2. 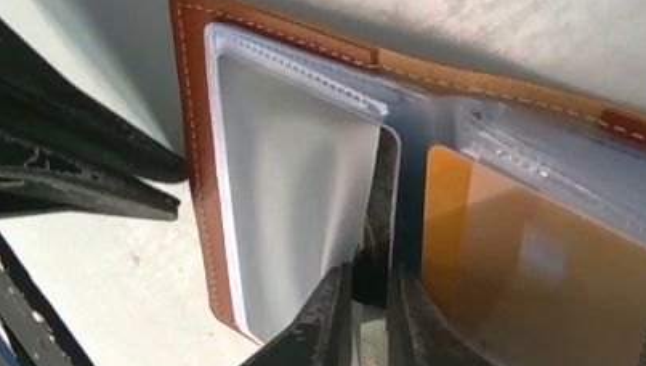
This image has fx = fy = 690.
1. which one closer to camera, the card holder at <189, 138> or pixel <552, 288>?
Pixel <552, 288> is closer to the camera.
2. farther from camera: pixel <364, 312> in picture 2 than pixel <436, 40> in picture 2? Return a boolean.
True
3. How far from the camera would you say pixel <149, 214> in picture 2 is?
Pixel <149, 214> in picture 2 sits about 18.5 cm away.
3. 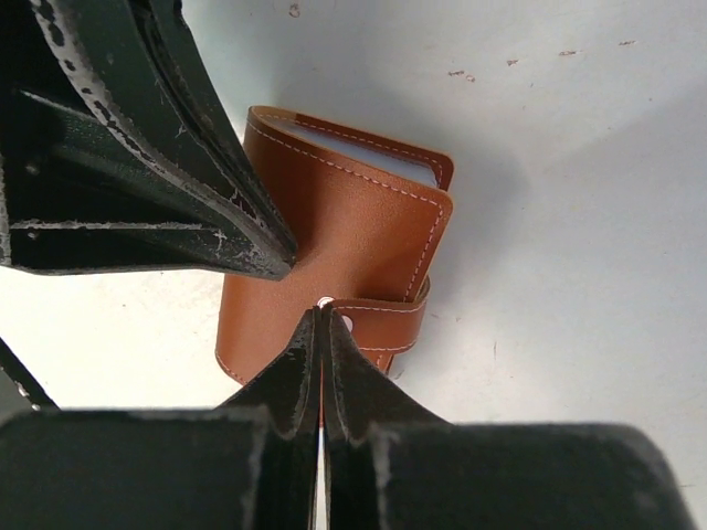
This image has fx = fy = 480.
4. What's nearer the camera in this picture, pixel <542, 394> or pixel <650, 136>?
Closer: pixel <650, 136>
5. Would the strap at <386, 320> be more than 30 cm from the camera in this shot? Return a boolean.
False
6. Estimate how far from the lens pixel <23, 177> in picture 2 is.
About 15.8 cm from the camera.
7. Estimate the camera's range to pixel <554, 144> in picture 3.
Close to 15.3 cm.
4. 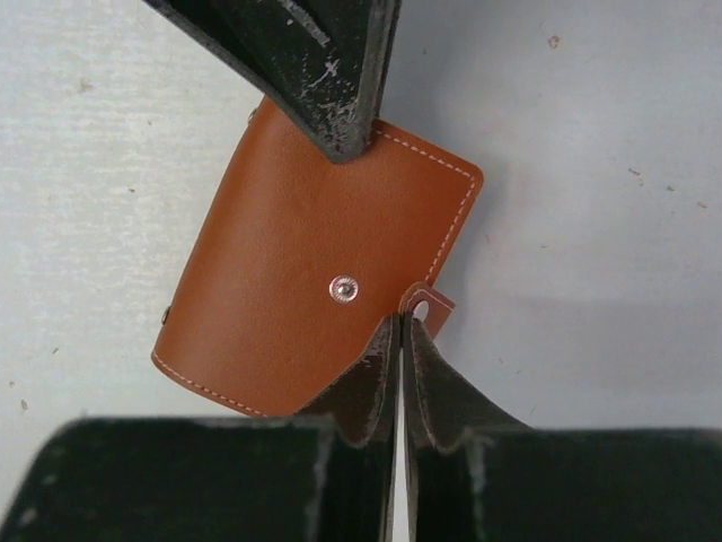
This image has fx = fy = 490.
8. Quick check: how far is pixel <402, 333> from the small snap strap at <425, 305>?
roughly 2.4 cm
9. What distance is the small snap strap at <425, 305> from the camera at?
About 15.3 cm.
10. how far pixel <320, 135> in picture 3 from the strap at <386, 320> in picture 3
Best guess: 6.6 cm.
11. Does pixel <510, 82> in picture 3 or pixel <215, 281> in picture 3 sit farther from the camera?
That would be pixel <215, 281> in picture 3.
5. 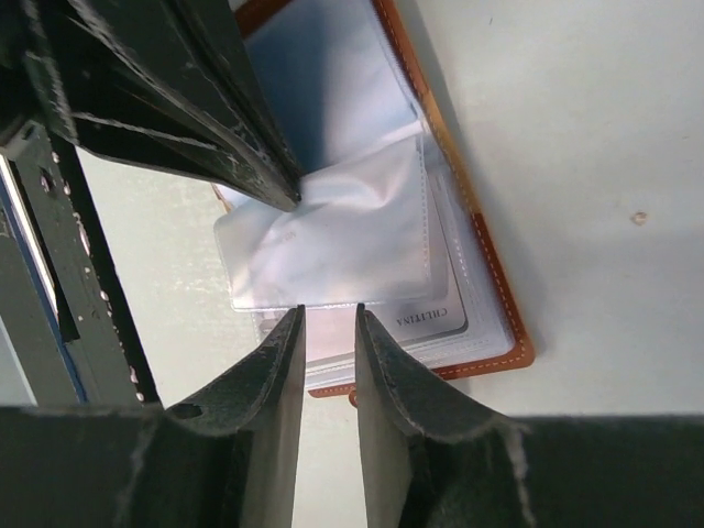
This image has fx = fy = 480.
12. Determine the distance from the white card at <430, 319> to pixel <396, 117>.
7.1 cm
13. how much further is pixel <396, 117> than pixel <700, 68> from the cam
3.7 cm.
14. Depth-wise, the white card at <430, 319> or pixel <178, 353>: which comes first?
The nearer one is the white card at <430, 319>.
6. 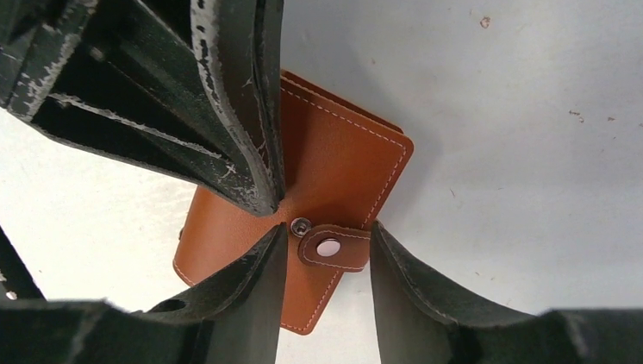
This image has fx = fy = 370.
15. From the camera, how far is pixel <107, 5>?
About 7.1 cm from the camera.
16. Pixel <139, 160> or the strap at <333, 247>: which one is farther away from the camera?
The strap at <333, 247> lies farther out.
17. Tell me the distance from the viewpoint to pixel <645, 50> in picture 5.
Estimated at 13.2 cm.
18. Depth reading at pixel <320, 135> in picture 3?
It's about 16.1 cm away.
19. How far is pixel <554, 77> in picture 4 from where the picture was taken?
Maybe 16.9 cm.
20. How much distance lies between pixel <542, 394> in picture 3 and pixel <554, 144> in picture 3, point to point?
Roughly 9.8 cm.
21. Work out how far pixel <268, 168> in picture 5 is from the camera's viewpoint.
Roughly 16.2 cm from the viewpoint.
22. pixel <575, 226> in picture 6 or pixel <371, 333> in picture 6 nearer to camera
Pixel <575, 226> in picture 6 is closest.
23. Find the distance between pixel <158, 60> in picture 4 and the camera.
About 16.9 cm.
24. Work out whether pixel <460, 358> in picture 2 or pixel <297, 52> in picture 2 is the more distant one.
I'd go with pixel <297, 52> in picture 2.
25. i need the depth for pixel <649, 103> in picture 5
Looks like 13.5 cm.
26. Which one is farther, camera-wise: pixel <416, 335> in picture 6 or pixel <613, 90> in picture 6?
The more distant is pixel <613, 90> in picture 6.
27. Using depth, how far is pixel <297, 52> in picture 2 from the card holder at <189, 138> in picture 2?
Around 5.1 cm.
